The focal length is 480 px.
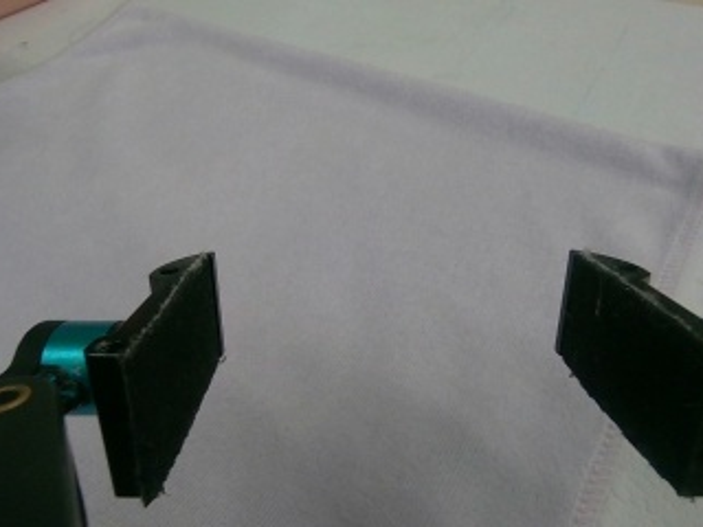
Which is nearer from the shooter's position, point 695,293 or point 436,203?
point 695,293

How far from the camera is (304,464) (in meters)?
0.137

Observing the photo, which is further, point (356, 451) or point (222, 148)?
point (222, 148)

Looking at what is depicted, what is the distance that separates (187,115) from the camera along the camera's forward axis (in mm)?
262

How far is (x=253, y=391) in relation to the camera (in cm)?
15.3

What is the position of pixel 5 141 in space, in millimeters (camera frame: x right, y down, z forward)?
(-193, -68, 259)

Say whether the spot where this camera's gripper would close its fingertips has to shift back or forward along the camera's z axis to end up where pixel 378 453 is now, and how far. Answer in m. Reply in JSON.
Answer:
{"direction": "forward", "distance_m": 0.026}

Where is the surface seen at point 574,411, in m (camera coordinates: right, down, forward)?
(0.066, 0.044, 0.143)

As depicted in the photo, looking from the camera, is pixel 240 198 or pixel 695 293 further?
pixel 240 198

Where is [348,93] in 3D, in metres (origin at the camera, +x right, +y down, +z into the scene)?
(-0.002, -0.095, 0.265)

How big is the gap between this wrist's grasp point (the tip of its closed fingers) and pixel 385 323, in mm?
56

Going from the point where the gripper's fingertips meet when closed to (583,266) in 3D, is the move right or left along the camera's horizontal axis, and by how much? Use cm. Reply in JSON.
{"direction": "right", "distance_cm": 3.8}

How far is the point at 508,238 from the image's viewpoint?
18.9cm

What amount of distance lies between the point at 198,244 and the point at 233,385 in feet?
0.224

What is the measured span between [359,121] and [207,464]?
0.177 m

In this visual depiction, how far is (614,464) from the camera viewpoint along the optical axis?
0.436 ft

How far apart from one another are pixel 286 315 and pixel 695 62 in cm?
26.4

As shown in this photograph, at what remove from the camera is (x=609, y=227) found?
0.624 ft

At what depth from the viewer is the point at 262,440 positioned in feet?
0.467

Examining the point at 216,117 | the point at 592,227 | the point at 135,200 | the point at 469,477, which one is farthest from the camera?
the point at 216,117

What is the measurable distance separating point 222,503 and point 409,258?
0.105m

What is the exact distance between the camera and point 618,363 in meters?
0.082

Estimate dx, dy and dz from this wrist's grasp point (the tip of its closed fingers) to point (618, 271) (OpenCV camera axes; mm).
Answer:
(41, -7, -27)

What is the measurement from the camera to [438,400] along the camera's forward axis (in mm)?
148

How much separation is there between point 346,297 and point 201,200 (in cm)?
8.8

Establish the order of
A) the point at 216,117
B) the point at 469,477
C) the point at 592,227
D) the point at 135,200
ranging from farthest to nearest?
the point at 216,117, the point at 135,200, the point at 592,227, the point at 469,477

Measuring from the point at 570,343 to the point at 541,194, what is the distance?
124 mm
